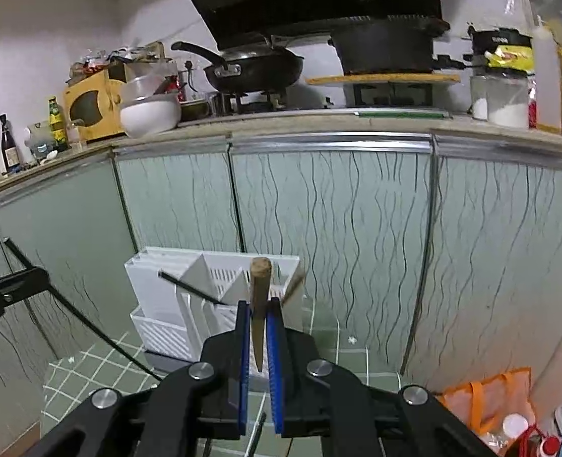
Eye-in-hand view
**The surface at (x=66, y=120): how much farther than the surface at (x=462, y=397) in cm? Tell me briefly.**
63.2 centimeters.

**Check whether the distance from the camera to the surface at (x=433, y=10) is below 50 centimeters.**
no

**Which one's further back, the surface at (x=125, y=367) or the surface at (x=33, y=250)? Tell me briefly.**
The surface at (x=33, y=250) is further away.

